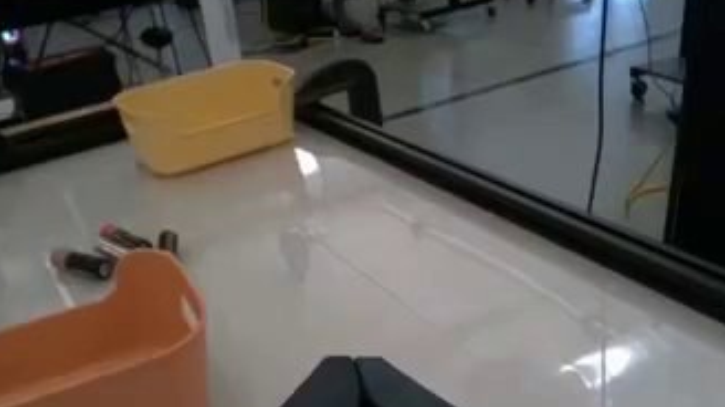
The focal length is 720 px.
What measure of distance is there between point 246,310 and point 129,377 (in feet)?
0.48

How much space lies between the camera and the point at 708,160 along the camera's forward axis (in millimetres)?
1609

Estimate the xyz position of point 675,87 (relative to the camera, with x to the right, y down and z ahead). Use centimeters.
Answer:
(127.4, -46.9, 316.7)

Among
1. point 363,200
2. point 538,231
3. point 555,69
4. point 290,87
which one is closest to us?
point 538,231

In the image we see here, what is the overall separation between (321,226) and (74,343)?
199mm

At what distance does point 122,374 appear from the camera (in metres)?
0.27

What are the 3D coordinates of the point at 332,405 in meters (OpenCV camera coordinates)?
(-0.004, 0.024, 0.084)

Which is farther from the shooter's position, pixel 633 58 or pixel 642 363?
pixel 633 58

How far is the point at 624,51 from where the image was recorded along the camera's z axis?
3859 mm

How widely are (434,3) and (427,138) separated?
7.512 ft

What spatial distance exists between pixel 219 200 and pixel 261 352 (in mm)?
218

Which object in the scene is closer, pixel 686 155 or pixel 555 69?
pixel 686 155

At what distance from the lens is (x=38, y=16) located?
101.1 centimetres

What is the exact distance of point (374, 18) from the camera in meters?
5.14

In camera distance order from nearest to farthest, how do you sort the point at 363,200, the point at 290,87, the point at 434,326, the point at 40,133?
the point at 434,326, the point at 363,200, the point at 290,87, the point at 40,133

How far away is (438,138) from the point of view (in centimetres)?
303.9

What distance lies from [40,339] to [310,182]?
277 millimetres

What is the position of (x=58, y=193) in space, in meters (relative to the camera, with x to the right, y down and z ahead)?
(-0.270, -0.009, 0.614)

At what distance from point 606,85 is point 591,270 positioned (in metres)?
3.21

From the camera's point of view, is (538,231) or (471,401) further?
(538,231)

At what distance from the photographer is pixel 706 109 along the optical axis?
1.57 meters

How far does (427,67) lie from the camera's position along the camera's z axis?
13.259 ft

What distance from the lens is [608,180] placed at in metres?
2.51
